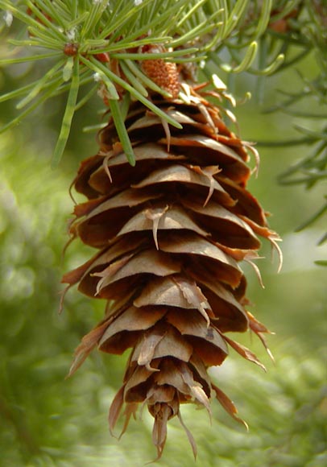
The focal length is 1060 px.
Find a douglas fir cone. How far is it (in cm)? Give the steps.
Position in the image: (169, 250)
Endpoints: (159, 456), (172, 66)
Span in the image = sqrt((172 - 159)**2 + (456 - 66)**2) = 390 px
Real span ~ 7.4 cm
Distance from the camera = focal length * real span / span in the image = 1060 * 7.4 / 390 = 20.1 cm
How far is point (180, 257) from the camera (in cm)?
20.1
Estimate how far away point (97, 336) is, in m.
0.195
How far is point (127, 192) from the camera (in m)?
0.202
